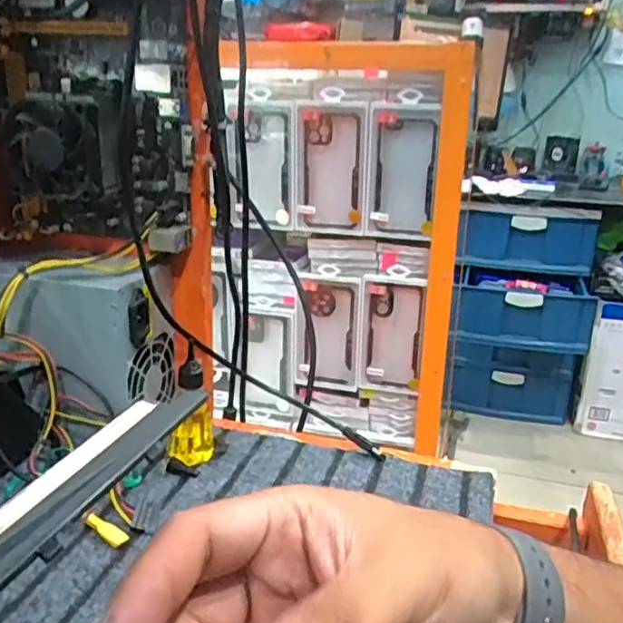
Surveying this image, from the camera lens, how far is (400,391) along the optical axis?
105.5 centimetres

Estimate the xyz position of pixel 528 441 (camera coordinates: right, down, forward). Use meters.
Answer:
(0.732, 0.438, 2.184)

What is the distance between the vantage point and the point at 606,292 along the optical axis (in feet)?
6.802

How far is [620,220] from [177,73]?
1.906 metres

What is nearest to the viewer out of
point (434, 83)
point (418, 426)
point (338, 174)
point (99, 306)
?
point (99, 306)

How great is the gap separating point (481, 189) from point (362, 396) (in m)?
1.166

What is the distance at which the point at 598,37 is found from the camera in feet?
7.408

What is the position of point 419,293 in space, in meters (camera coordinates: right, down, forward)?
(0.164, -0.027, 0.987)

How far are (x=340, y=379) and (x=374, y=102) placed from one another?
1.438ft

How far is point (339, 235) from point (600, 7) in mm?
1812

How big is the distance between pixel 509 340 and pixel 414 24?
0.985m

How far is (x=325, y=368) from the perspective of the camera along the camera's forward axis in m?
1.074

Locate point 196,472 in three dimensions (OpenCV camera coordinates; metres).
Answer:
(-0.091, 0.127, 0.516)

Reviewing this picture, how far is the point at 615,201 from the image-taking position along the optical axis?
2.010 metres

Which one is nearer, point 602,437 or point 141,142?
point 141,142

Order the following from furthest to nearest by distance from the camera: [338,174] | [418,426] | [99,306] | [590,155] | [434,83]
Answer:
[590,155] > [418,426] > [338,174] > [434,83] > [99,306]

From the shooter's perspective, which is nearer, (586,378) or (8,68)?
(8,68)

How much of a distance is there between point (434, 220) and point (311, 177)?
0.646 ft

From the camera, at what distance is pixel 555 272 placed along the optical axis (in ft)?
6.948

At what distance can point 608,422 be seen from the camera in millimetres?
2209

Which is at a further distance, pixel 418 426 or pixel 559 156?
pixel 559 156

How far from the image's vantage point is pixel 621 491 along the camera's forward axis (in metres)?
1.877

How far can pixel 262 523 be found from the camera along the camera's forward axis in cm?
20.5
